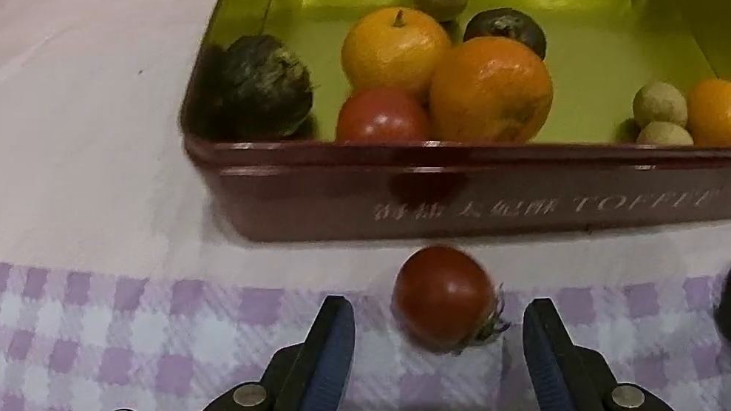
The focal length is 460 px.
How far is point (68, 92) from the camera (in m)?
0.17
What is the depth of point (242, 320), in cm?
13.0
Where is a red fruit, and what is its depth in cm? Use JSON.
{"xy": [443, 298], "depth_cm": 11.8}
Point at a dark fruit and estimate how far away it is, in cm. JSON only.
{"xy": [501, 21], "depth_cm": 17.4}
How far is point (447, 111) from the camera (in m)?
0.14
